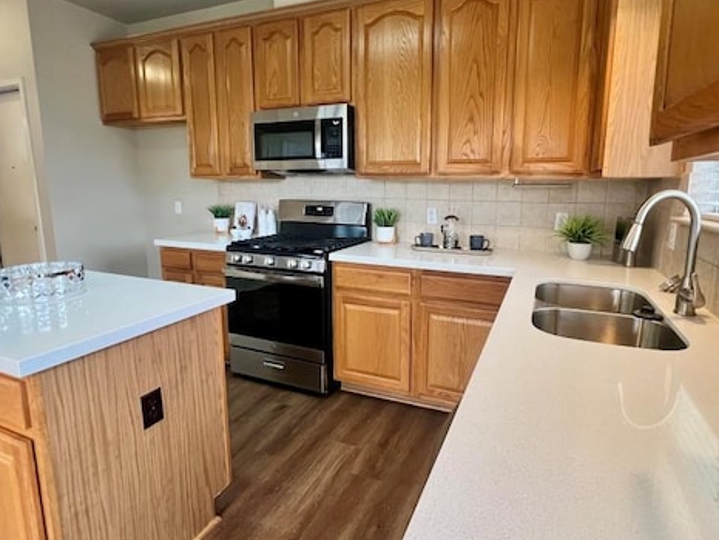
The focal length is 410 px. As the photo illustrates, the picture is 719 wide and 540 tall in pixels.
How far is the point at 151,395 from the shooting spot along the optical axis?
4.52 feet

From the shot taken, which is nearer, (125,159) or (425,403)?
(425,403)

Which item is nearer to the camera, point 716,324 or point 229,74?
point 716,324

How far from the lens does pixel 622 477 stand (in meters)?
0.57

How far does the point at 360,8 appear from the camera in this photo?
7.79 feet

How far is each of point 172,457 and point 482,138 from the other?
6.67 feet

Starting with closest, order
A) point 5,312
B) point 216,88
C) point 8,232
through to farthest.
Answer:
point 5,312, point 216,88, point 8,232

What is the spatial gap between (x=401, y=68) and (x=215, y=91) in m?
1.40

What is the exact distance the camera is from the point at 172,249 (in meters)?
3.08

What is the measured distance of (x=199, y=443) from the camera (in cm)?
159

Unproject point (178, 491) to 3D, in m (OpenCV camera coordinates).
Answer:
(-0.62, 0.77, 1.53)

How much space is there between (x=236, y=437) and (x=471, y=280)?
58.4 inches

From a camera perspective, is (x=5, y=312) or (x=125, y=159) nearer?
(x=5, y=312)

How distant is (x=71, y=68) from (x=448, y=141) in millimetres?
2984

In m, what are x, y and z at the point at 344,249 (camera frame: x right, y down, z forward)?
(-0.08, -0.14, 2.57)

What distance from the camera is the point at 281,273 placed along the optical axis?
8.44 ft

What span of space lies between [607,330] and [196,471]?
5.08 ft

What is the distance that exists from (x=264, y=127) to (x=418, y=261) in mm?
1427

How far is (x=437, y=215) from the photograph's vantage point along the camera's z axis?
2708 millimetres

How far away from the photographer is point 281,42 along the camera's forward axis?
2644 millimetres

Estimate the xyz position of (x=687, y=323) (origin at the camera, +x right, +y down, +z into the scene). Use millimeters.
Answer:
(987, 158, 1176)

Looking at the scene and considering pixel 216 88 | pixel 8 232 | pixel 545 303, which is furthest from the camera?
pixel 8 232

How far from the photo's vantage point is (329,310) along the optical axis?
2.53m
